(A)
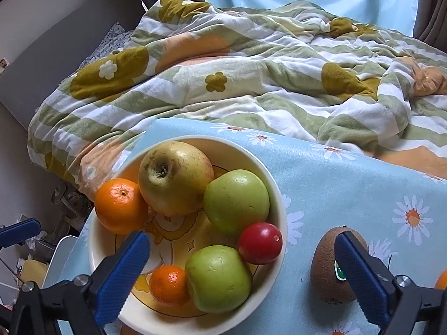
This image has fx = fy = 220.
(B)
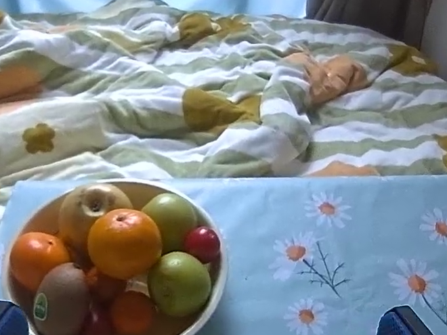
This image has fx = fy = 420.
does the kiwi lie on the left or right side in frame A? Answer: right
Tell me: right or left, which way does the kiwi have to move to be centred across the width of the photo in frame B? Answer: right
